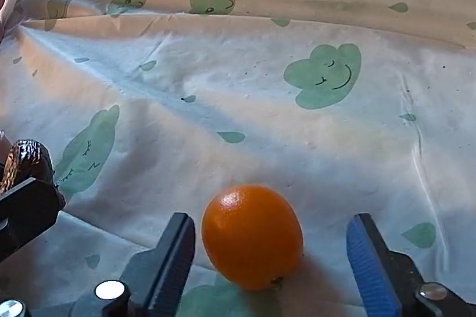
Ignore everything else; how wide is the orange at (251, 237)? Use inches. 1.3 in
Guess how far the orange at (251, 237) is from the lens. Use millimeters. 113 mm
